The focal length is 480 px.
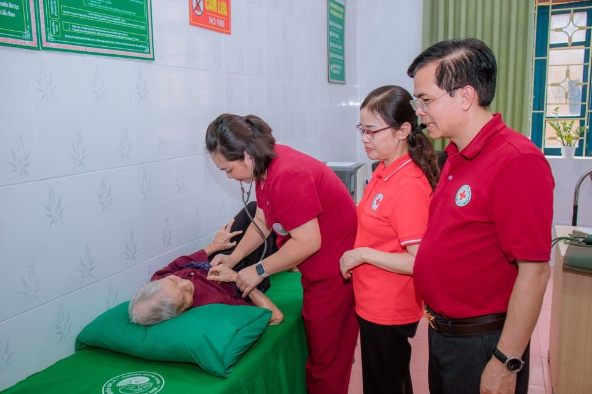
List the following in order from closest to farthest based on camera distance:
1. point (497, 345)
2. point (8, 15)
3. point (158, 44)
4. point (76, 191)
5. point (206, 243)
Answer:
point (497, 345) → point (8, 15) → point (76, 191) → point (158, 44) → point (206, 243)

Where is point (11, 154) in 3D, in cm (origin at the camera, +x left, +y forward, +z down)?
(89, 149, -13)

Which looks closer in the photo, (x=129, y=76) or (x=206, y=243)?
(x=129, y=76)

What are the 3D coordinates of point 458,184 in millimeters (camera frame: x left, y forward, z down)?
(-402, 1177, -30)

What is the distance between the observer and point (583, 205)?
402 centimetres

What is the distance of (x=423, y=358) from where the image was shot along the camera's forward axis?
2740 mm

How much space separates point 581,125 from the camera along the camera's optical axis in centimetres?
427

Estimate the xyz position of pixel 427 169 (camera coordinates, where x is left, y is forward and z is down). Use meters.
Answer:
(-0.44, 1.60, -0.09)

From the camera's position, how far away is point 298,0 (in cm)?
328

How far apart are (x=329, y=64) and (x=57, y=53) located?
252 centimetres

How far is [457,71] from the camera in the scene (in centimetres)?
114

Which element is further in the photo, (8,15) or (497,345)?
(8,15)

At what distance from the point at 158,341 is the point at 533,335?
2.45 metres

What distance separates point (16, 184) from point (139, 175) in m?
0.54

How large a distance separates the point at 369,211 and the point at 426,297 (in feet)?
1.28

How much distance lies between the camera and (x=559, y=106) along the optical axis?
430 centimetres

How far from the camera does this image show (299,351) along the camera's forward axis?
2021 mm

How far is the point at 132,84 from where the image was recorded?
76.1 inches

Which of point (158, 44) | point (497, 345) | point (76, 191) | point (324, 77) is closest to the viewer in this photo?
point (497, 345)

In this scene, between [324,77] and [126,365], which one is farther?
[324,77]

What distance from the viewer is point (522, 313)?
3.51ft

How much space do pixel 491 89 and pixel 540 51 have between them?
368cm

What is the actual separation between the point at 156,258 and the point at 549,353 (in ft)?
7.40
